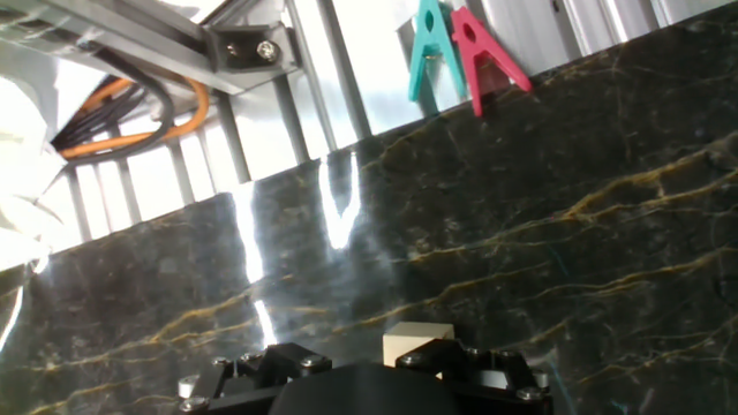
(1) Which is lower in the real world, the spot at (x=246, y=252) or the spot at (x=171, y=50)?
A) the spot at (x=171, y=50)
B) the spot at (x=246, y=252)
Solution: B)
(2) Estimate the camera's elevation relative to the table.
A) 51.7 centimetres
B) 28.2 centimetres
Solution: B)
